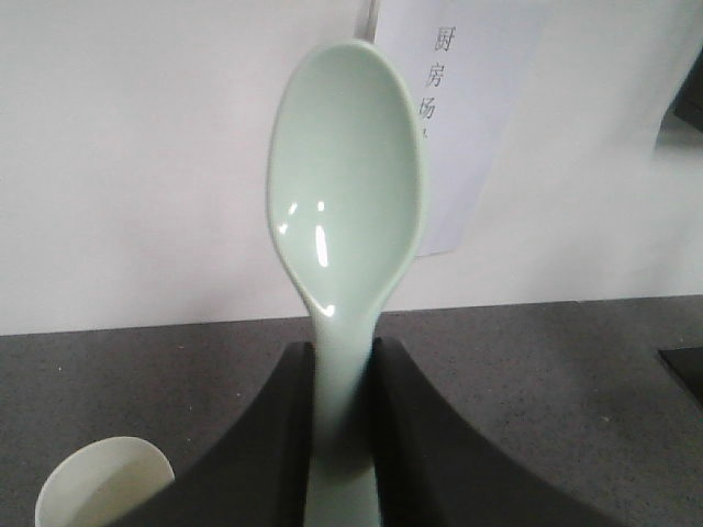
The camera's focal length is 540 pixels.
Which one's further back, the spot at (511, 239) or the spot at (365, 439)?
Answer: the spot at (511, 239)
the depth at the spot at (447, 104), in centimeters? No need to be exact.
Answer: 53 cm
Next: the spot at (593, 77) or the spot at (368, 430), which is closer to the camera?
Answer: the spot at (368, 430)
How far from the spot at (368, 430) is the spot at (298, 77), in centimeters? No need to be exact.
Answer: 8 cm
How far is the spot at (642, 183) located from the spot at (593, 77), in centimeters? No need to be exact.
Answer: 19 cm
How far off is the spot at (298, 77) from whoever took this picture, in centimeters? No need to be exact.
Answer: 13 cm
Guess how far the spot at (642, 183) is from the lens. [centimeters] No need to be exact.
Answer: 68 cm
